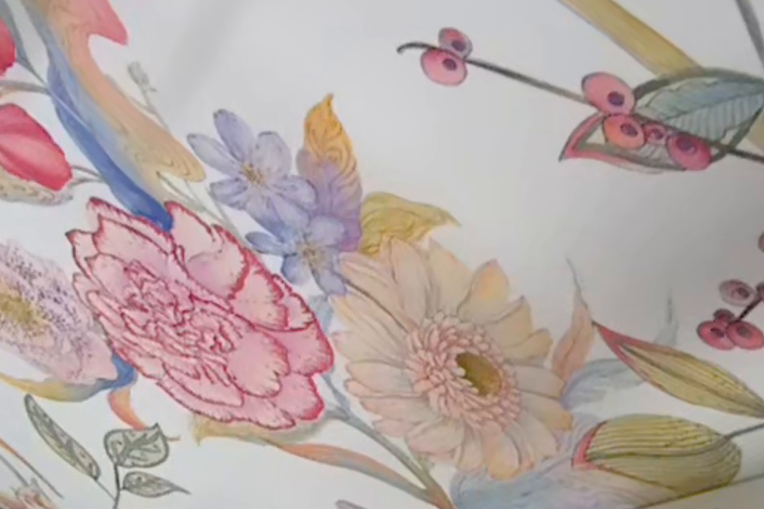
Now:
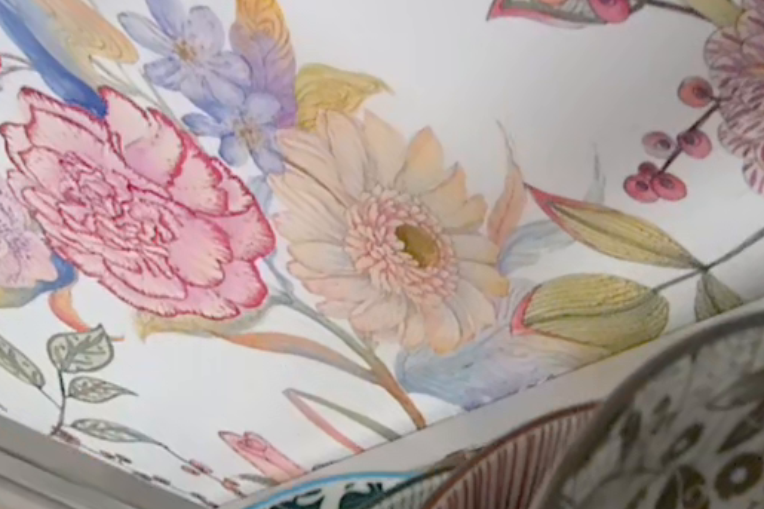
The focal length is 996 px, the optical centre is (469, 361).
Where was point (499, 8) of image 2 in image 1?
[572, 149]
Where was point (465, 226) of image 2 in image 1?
[528, 358]
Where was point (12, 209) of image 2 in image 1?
[77, 311]
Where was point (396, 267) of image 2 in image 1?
[456, 393]
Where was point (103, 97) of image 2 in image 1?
[169, 211]
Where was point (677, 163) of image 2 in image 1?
[755, 313]
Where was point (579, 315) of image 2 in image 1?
[645, 454]
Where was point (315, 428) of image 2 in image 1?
out of view
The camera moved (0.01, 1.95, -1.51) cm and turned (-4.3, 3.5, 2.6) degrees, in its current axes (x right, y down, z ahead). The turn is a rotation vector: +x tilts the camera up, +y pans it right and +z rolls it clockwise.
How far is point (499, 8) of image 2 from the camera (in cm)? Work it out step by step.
Match in image 1: (572, 149)
Lens distortion: small, but non-square pixels can throw off triangulation
Estimated depth ≈ 29.4 cm
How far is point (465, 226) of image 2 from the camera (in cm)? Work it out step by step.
Match in image 1: (528, 358)
Lens distortion: small, but non-square pixels can throw off triangulation
Estimated depth ≈ 38.0 cm
